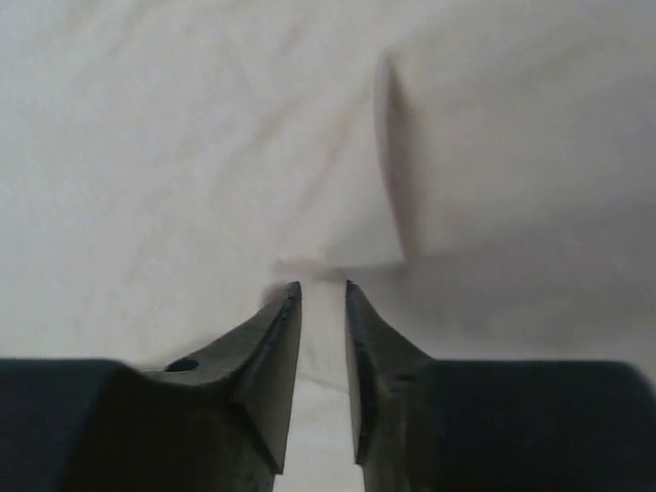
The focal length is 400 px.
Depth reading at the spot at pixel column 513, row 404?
1.2 in
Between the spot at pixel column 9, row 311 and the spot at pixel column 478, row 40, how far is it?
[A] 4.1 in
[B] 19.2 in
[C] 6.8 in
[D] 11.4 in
[D] 11.4 in
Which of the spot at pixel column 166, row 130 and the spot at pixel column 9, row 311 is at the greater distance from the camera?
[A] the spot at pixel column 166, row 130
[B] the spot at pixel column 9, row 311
[B] the spot at pixel column 9, row 311
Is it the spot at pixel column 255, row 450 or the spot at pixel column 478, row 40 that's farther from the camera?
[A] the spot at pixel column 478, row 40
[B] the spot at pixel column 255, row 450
[A] the spot at pixel column 478, row 40
